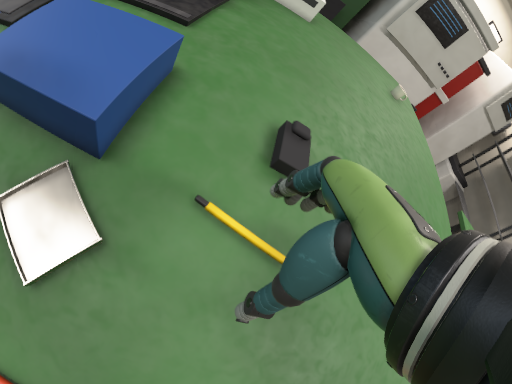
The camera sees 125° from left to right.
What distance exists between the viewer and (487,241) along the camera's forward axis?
4.6cm

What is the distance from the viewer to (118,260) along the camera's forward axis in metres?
0.222

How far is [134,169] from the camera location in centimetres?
27.2

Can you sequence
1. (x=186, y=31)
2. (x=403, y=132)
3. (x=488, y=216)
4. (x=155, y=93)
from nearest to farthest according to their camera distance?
(x=155, y=93) → (x=186, y=31) → (x=403, y=132) → (x=488, y=216)

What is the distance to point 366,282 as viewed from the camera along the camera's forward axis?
7.2 centimetres

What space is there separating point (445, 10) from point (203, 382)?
2705 mm

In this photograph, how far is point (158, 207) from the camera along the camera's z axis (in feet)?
0.888

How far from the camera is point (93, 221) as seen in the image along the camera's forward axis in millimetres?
222

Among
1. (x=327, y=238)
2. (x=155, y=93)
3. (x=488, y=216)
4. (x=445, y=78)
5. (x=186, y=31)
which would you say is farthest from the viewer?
(x=488, y=216)

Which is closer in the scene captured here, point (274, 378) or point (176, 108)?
point (274, 378)

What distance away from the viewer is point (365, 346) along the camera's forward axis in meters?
0.338

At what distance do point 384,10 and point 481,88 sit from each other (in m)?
1.735

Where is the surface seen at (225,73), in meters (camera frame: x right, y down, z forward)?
(-0.062, -0.243, 0.435)

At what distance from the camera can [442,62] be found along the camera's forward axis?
1565 millimetres

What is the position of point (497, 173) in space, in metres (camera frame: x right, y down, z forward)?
(3.785, -0.290, 2.259)

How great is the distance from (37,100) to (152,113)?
0.174 m

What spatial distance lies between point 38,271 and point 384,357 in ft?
1.941

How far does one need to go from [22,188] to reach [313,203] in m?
0.332

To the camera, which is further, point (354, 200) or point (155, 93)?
point (155, 93)

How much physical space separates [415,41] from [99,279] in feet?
8.591

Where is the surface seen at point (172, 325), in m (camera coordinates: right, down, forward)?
(-0.094, 0.150, 0.222)

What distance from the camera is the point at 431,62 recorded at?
1.622 m

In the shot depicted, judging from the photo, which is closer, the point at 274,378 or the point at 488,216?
the point at 274,378
